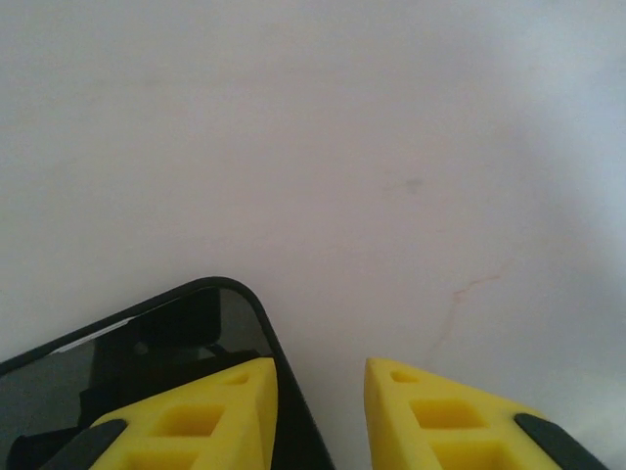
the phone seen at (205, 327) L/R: left
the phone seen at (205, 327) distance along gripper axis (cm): 1.1
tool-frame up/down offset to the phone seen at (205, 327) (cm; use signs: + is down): -0.6
